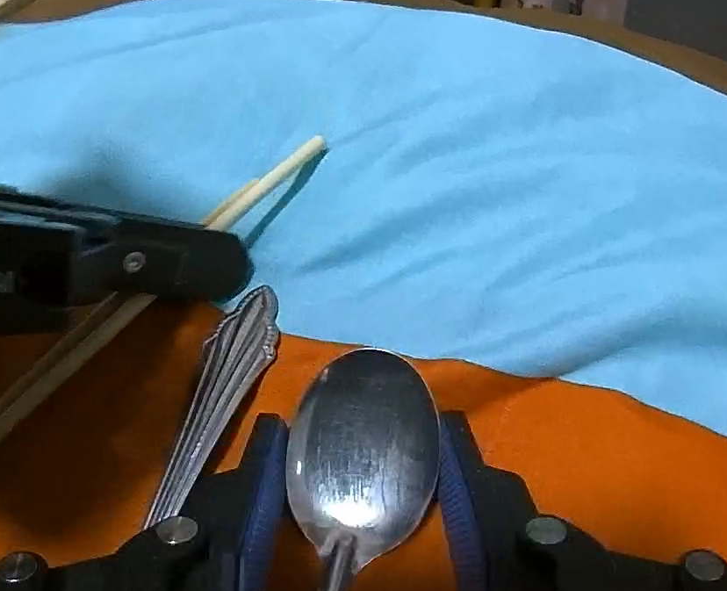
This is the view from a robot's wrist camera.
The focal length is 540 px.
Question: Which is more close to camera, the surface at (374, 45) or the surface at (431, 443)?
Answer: That's the surface at (431, 443).

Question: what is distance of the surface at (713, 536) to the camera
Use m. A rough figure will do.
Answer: It's about 0.10 meters away.

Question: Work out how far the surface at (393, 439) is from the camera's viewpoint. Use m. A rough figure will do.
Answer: Estimated at 0.11 meters.

